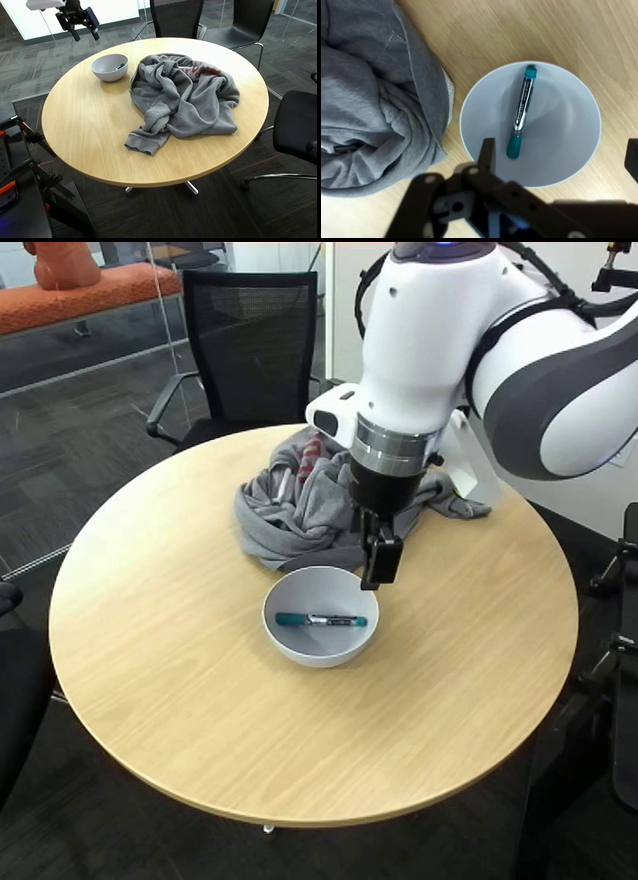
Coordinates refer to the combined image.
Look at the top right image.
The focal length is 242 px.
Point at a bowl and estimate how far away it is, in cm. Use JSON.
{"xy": [575, 132], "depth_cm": 33.7}
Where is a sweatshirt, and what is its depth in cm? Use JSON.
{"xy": [384, 99], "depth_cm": 29.7}
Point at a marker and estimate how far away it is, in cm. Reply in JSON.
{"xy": [523, 109], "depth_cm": 32.4}
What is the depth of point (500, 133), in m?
0.355
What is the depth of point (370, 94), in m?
0.285
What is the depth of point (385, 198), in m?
0.446
